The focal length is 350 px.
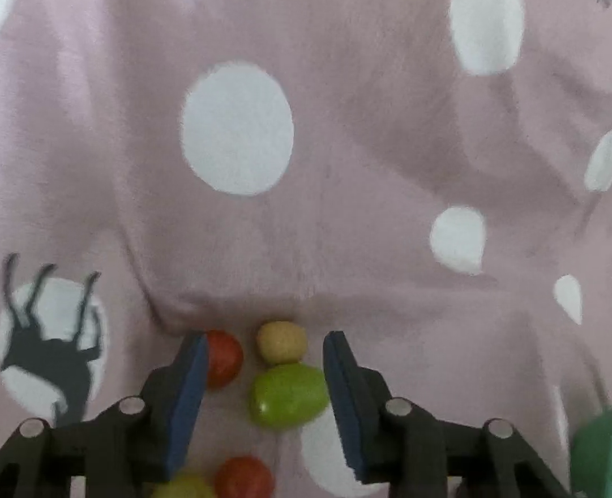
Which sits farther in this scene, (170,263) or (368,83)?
(368,83)

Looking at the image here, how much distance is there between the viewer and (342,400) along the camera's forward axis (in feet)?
0.287

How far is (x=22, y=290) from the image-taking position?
0.122 meters

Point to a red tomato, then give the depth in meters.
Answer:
[223,357], 0.152 meters

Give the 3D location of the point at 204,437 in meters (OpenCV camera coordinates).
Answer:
(-0.047, 0.091, 0.145)

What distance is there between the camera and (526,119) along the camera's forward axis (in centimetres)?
19.4

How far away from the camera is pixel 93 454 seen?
0.053 metres

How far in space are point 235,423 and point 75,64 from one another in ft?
0.611

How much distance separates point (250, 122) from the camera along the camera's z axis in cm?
17.1

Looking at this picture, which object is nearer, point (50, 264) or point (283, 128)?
point (50, 264)

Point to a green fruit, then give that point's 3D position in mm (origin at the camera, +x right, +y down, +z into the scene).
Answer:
(289, 396), at (-6, 67, 147)

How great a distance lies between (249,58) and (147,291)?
0.411ft

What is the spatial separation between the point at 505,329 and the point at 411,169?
139 millimetres

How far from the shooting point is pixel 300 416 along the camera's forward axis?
0.148 m

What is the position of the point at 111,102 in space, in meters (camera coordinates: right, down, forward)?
(-0.079, -0.061, 0.118)

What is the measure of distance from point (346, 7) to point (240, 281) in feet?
0.497

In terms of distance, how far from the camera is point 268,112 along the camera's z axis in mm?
175

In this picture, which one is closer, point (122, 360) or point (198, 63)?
point (122, 360)

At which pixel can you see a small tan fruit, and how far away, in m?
[282,340], 0.166 m

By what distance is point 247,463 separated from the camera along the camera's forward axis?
132 mm
